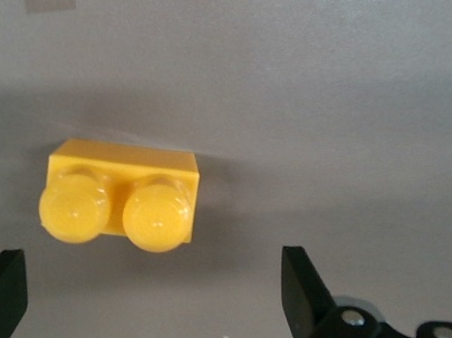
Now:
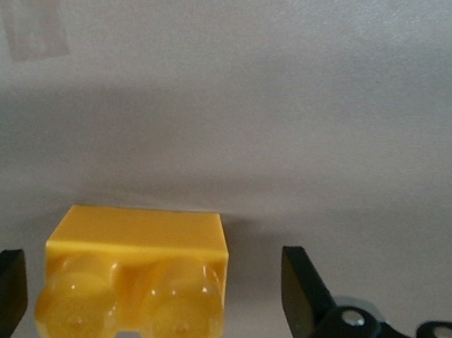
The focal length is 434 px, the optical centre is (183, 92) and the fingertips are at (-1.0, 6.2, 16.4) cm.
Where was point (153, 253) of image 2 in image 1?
[137, 170]
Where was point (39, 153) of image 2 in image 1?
[44, 92]
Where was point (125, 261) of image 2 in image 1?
[114, 175]
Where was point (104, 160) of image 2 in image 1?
[99, 101]
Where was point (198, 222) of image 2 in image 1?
[175, 156]
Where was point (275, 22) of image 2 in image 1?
out of view
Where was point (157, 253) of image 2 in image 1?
[140, 170]
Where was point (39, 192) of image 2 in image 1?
[42, 125]
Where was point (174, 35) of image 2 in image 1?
out of view
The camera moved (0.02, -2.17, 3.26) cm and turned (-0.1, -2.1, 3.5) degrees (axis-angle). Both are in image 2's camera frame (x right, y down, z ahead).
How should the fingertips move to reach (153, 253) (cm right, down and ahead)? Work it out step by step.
In image 1: (137, 170)
Lens distortion: small
Without the rotation = (137, 170) rotated by (0.1, 2.1, -3.5) degrees = (158, 171)
Disparity in y = 171 - 253 = -82 px
Pixels from centre = 171 - 92 = 79 px
Depth = (focal length · move down - pixels from centre · move ahead) / disparity = (434 · (-2.17) - 79 · 3.26) / (-82) = (-941.78 - 257.54) / (-82) = -1199.32 / (-82) = 14.6 cm
Right of the camera = (x - centre x) · depth / focal length = (153 - 183) · 14.6 / 434 = -1.0 cm
Down from the camera = (y - centre y) · depth / focal length = (253 - 92) · 14.6 / 434 = 5.4 cm
From the fingertips = (right, down, depth) - fingertips = (-1.0, 5.4, 14.6) - (-1.0, 6.2, 16.4) = (0.0, -0.8, -1.8) cm
Between the fingers? yes
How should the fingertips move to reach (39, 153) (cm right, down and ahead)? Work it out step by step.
In image 1: (44, 92)
Lens distortion: small
Without the rotation = (44, 92) rotated by (0.1, 2.1, -3.5) degrees = (62, 99)
Disparity in y = 99 - 153 = -54 px
Pixels from centre = 99 - 92 = 7 px
Depth = (focal length · move down - pixels from centre · move ahead) / disparity = (434 · (-2.17) - 7 · 3.26) / (-54) = (-941.78 - 22.82) / (-54) = -964.6 / (-54) = 17.9 cm
Right of the camera = (x - centre x) · depth / focal length = (39 - 183) · 17.9 / 434 = -5.9 cm
Down from the camera = (y - centre y) · depth / focal length = (153 - 92) · 17.9 / 434 = 2.5 cm
From the fingertips = (right, down, depth) - fingertips = (-5.9, 2.5, 17.9) - (-1.0, 6.2, 16.4) = (-4.9, -3.7, 1.5) cm
Between the fingers? no
